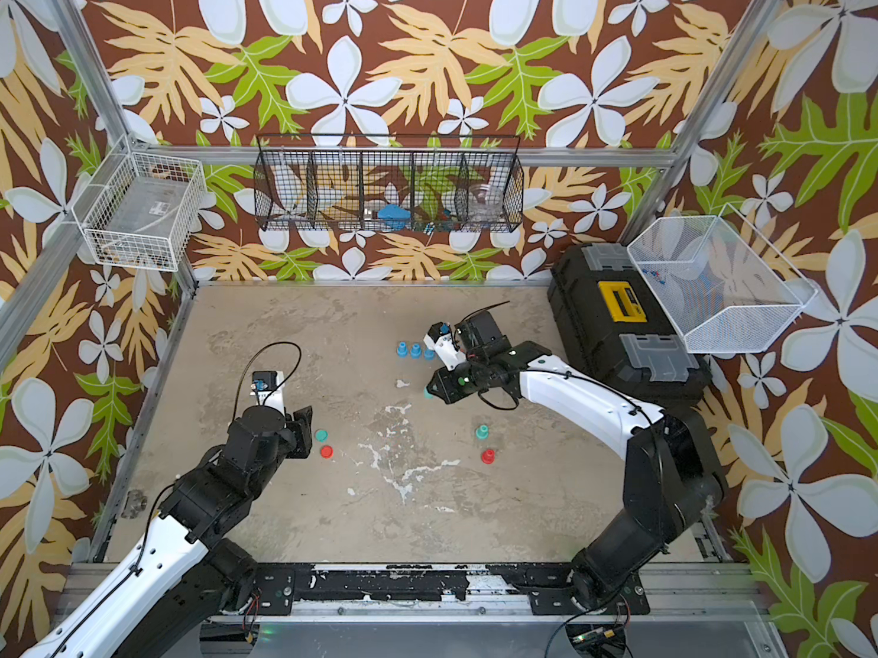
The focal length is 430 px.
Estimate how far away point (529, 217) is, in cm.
110.7
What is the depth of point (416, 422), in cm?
96.7
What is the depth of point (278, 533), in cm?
82.1
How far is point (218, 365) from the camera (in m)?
1.067
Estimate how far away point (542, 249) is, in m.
1.193
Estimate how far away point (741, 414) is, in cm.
79.5
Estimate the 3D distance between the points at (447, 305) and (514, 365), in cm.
56.8
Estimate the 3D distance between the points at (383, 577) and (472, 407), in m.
0.397
